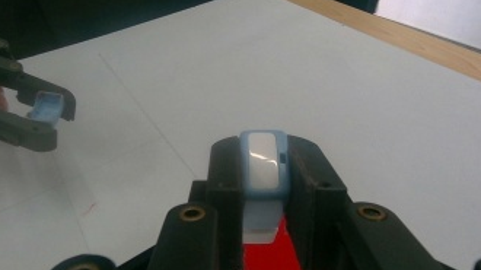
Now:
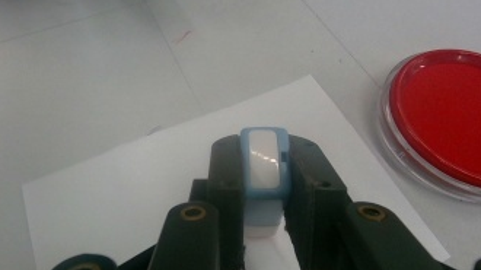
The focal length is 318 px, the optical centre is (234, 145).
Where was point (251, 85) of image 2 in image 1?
[135, 244]
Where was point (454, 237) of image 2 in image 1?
out of view
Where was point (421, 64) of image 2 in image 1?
hidden
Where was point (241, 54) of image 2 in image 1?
[130, 218]
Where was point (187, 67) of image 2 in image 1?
[87, 237]
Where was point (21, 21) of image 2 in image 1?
out of view
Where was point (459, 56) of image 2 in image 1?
hidden
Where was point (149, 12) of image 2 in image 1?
[62, 192]
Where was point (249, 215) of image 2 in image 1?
on the gripper
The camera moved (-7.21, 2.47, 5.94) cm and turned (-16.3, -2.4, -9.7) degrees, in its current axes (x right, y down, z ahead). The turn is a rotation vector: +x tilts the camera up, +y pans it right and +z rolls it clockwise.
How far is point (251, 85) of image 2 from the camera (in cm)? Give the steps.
In image 1: (135, 244)
Lens distortion: small
Without the rotation = (135, 244) rotated by (16.3, 2.4, 9.7) degrees = (146, 134)
Disparity in x = 146 - 251 = -105 px
Pixels from centre = 146 - 234 = -88 px
Depth = (focal length · move right - pixels from centre · move ahead) / disparity = (318 · (-7.21) - (-88) · 5.94) / (-105) = (-2292.78 - (-522.72)) / (-105) = -1770.06 / (-105) = 16.9 cm
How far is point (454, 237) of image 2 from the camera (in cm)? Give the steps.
In image 1: out of view, so can't triangulate
Estimated depth ≈ 13.0 cm
